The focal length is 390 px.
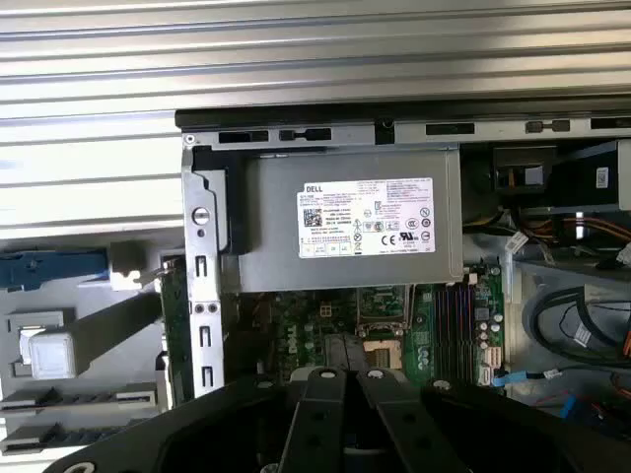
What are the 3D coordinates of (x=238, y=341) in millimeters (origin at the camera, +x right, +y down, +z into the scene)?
(-48, 62, 239)

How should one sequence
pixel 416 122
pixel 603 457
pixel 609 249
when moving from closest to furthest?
pixel 603 457 → pixel 416 122 → pixel 609 249

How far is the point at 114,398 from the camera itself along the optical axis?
0.366 metres

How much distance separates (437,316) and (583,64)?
0.910ft

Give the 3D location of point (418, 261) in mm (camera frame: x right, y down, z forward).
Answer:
(59, 12, 224)

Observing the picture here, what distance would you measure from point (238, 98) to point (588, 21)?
339 millimetres

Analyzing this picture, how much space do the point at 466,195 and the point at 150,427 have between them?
0.352 m

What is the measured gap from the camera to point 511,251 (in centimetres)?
34.7

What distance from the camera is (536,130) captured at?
212mm

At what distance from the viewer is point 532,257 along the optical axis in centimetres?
35.7

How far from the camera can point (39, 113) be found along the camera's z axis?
0.371m

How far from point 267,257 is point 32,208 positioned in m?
0.295

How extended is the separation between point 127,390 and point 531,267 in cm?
38.8

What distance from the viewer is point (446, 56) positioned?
0.368 meters

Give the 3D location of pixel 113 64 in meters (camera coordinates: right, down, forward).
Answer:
(-0.194, -0.169, 0.369)

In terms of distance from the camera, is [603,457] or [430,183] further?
[430,183]

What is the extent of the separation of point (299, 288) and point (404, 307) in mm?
166

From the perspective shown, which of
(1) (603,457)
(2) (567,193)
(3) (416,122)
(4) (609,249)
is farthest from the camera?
(4) (609,249)

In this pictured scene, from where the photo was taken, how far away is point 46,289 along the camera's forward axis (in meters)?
0.370

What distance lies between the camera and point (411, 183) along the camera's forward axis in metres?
0.222

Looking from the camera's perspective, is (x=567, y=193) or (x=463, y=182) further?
(x=463, y=182)

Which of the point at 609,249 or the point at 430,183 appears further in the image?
the point at 609,249

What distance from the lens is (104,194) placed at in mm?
375
